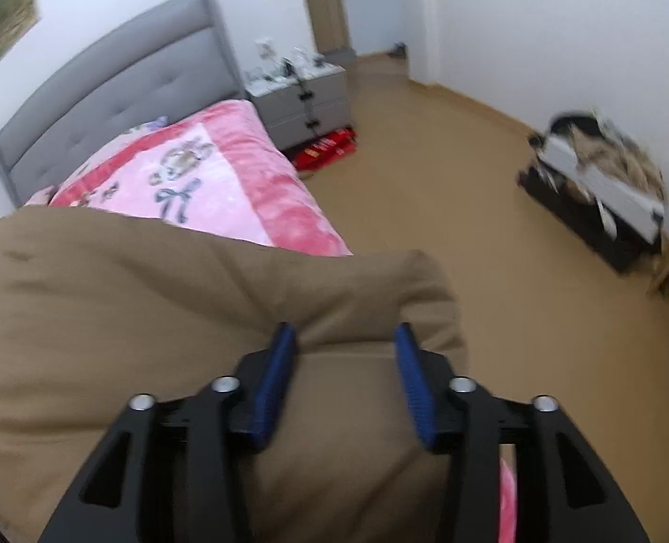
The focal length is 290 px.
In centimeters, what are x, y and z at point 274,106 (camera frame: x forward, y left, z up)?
(118.6, 29.1, 76.9)

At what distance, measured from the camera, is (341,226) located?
3.815ft

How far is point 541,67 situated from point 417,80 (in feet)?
3.78

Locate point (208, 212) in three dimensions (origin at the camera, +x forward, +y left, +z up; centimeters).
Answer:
(50.9, 24.1, 11.0)

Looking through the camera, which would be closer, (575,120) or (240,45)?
(575,120)

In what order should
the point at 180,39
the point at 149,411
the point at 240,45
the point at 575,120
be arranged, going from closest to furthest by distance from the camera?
the point at 149,411, the point at 575,120, the point at 180,39, the point at 240,45

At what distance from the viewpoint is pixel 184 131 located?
2.809 feet

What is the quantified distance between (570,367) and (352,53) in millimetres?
3179

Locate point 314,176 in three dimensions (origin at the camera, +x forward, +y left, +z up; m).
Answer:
(1.393, 0.103, 0.471)

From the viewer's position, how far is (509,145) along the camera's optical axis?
1.33 m

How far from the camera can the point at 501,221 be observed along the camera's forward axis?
3.373 feet

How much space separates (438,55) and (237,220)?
2112 millimetres

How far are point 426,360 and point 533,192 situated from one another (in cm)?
133.6

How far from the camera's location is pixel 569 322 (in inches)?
28.52

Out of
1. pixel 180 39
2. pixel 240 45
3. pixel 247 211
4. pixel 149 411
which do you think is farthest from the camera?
pixel 240 45

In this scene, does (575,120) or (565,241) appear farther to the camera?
(565,241)

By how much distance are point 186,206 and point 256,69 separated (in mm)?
1243

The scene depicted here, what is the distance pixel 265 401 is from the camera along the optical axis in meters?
0.07

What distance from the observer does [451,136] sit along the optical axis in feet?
4.71

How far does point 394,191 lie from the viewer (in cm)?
123.2

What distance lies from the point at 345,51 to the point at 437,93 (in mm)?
1243

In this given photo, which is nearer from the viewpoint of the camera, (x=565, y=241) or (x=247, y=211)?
(x=247, y=211)

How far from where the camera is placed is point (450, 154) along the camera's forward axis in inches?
52.68
